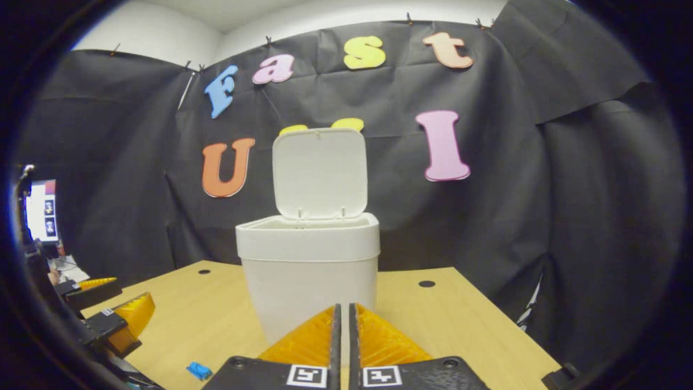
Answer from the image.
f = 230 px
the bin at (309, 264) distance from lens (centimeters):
27
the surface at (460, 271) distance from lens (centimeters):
74
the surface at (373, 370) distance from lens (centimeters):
6
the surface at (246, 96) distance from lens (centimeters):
95
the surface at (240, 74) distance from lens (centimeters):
97
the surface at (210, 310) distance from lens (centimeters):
46
